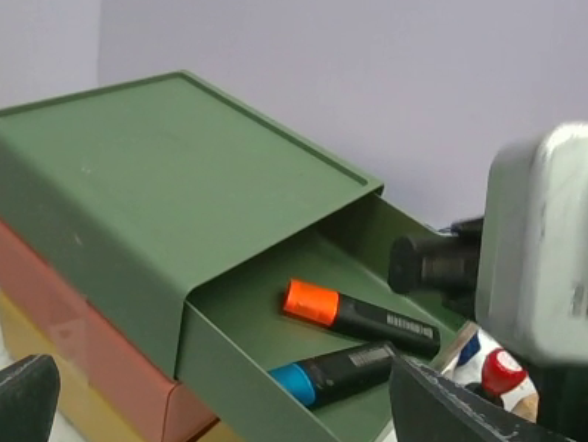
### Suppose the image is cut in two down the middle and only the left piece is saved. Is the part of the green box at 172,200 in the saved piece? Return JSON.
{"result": "yes"}

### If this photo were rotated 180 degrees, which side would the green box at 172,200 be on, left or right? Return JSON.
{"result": "right"}

